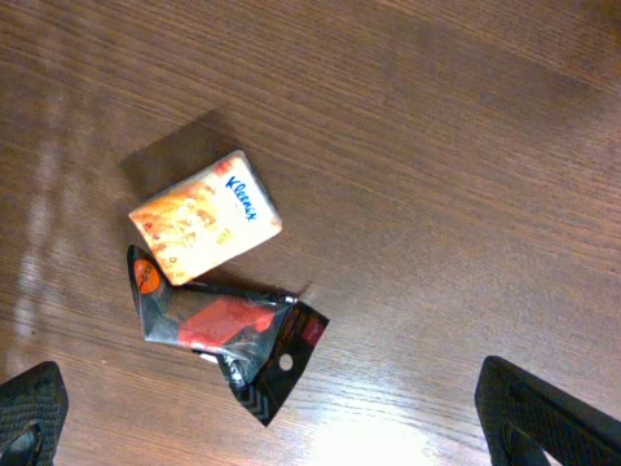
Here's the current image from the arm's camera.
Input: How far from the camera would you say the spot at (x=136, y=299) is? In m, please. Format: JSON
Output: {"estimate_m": 0.242}
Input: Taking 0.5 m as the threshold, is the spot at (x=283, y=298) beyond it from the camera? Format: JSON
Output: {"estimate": false}
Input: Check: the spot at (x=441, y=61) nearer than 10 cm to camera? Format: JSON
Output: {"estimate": false}
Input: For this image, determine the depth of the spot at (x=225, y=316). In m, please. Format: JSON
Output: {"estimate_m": 0.257}
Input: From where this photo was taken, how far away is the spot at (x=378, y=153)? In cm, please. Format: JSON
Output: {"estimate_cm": 27.0}
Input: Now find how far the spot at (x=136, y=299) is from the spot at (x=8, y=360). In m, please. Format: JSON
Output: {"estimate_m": 0.126}
